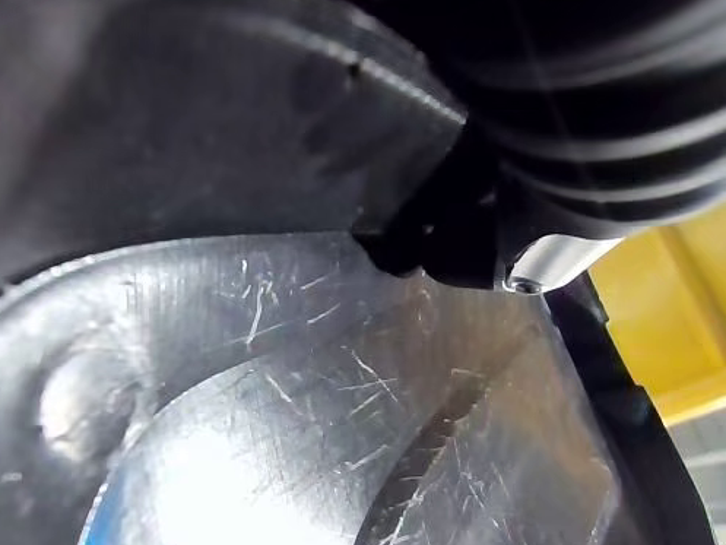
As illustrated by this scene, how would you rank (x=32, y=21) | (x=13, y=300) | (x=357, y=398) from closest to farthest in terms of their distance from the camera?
(x=32, y=21) < (x=13, y=300) < (x=357, y=398)

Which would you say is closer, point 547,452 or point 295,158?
point 295,158

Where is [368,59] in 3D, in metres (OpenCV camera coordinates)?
(0.001, -0.039, 0.086)

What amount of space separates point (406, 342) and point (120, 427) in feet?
0.271

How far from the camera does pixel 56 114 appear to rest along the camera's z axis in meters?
0.079

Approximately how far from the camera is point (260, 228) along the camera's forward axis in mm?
120

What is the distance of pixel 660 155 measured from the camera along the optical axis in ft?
0.202

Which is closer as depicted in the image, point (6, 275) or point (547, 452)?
point (6, 275)

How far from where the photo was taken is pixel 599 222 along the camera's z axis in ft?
0.252

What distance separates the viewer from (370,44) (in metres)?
0.083

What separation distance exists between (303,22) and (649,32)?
0.051 metres

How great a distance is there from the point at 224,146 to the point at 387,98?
36 mm

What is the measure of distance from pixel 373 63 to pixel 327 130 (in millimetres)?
18

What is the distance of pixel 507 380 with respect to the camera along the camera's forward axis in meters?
0.170

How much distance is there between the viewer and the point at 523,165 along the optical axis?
2.88 inches

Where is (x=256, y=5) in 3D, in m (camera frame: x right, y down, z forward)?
(-0.017, -0.041, 0.073)

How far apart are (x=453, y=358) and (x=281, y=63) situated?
10.8 centimetres

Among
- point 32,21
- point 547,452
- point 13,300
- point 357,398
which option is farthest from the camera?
point 547,452

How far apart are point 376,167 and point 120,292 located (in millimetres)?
67

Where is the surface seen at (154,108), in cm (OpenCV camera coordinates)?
(-3.8, -3.0, 8.5)

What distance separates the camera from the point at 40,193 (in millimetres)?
85

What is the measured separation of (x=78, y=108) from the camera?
80 millimetres

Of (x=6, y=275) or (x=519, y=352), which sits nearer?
(x=6, y=275)
